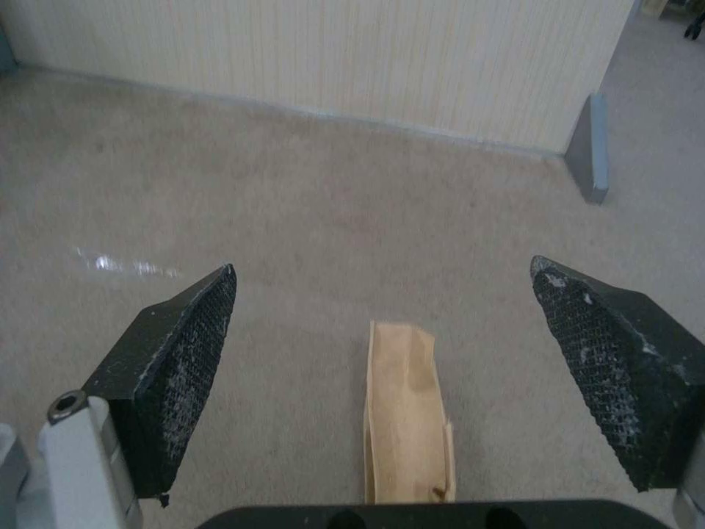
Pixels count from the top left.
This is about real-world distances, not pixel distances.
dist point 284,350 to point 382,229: 8 inches
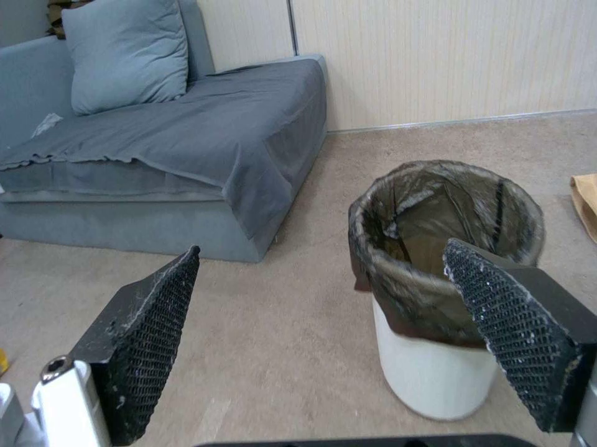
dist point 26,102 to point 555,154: 79 inches
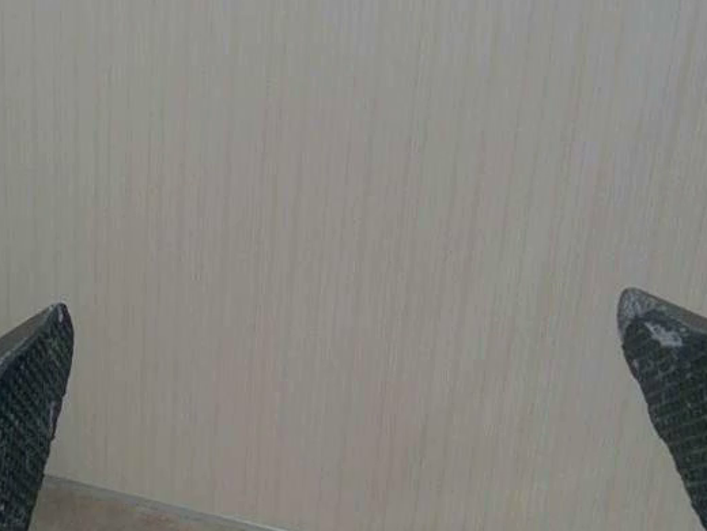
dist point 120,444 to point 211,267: 10 inches
